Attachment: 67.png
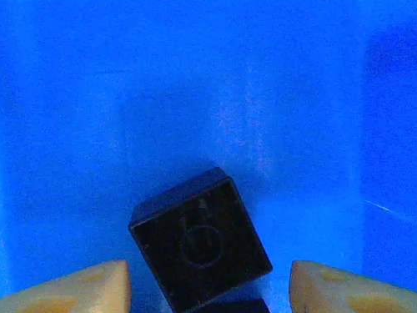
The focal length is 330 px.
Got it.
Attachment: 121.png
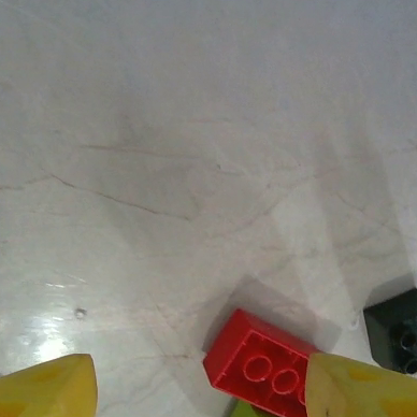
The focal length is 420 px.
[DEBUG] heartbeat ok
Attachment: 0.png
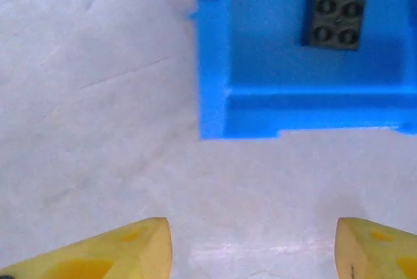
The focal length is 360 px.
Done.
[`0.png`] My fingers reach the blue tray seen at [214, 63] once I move 1 cm to the left, 3 cm up and 4 cm forward.
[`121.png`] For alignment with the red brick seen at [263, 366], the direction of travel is right.
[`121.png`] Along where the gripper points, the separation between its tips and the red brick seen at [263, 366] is 7 cm.
